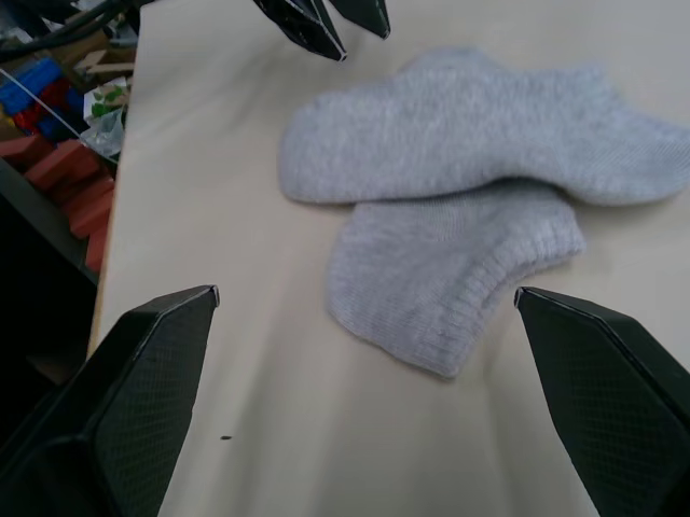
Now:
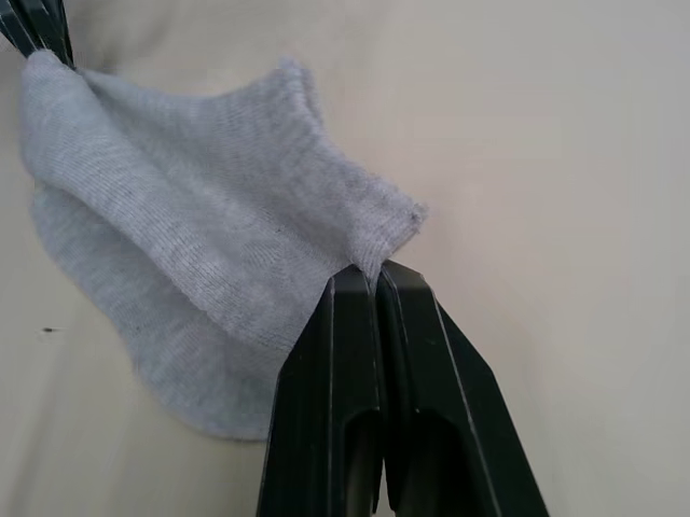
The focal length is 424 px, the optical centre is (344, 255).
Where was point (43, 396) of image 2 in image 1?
[223, 476]
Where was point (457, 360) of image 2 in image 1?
on the gripper
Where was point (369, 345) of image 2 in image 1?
on the gripper
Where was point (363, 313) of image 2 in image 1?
on the gripper
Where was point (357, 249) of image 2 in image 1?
moved
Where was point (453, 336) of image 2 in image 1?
on the gripper
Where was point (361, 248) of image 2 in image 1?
moved
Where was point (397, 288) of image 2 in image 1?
on the gripper
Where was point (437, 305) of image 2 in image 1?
on the gripper
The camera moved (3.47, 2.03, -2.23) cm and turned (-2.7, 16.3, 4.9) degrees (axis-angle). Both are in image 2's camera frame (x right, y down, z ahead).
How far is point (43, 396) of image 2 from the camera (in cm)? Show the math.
Match in image 1: (223, 476)
Lens distortion: small
With the camera's turn undone = (223, 476) rotated by (2.7, -16.3, -4.9) degrees = (104, 493)
Parallax in y = 493 - 396 = 97 px
Pixels from centre = 493 - 255 = 238 px
Depth = (focal length * move down - pixels from centre * move ahead) / parallax = (424 * 2.03 - 238 * (-2.23)) / 97 = (860.72 - (-530.74)) / 97 = 1391.46 / 97 = 14.3 cm
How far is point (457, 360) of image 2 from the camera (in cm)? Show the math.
Match in image 1: it moves with the camera, so can't triangulate
Depth by eye ~ 6.3 cm
